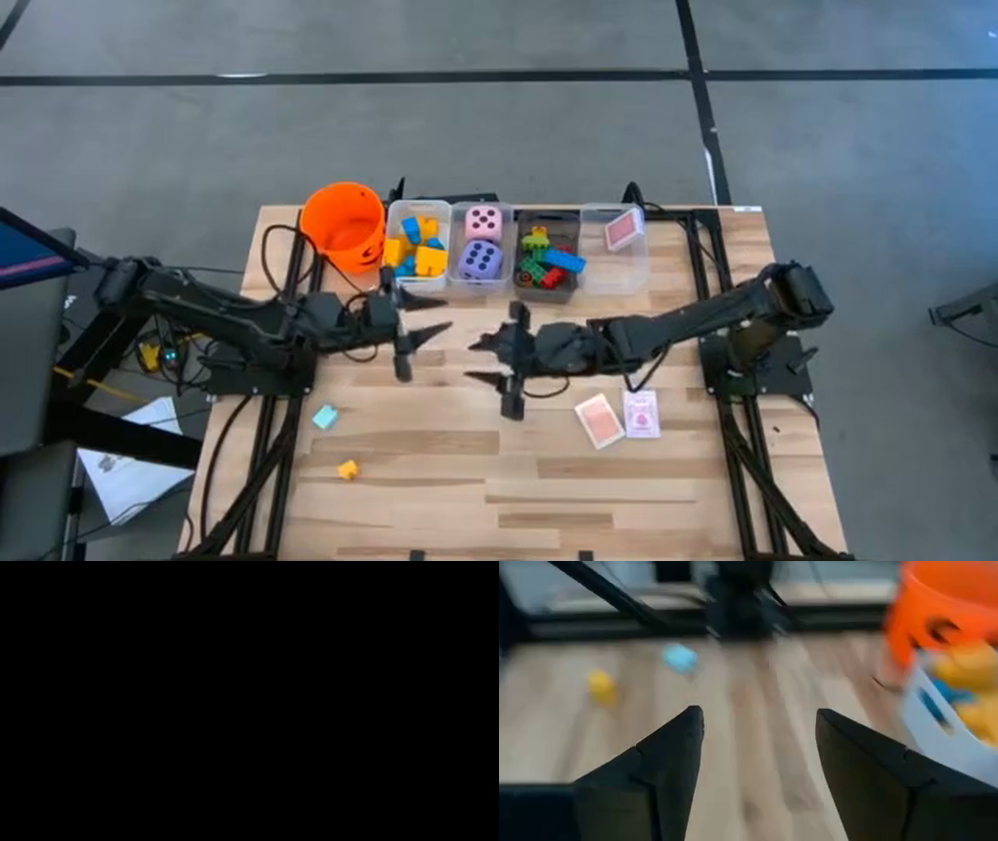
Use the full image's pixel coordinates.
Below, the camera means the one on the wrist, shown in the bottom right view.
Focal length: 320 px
Tell me how far into the scene the light-blue block at column 679, row 658 sits, measured from the camera. Tell me briefly.
Answer:
461 mm or so.
Determine if the end effector, advanced 140 mm along its pointing direction, would still be short of the yellow block at column 601, row 682. True or false?
Answer:
true
How much do the fingers need to go left or right to get in line with the yellow block at column 601, row 682? Tell me briefly.
Answer:
172 mm to the left, more or less.
Align with the light-blue block at column 679, row 658: left or right? Tell me briefly.
Answer:
From what I can see, left.
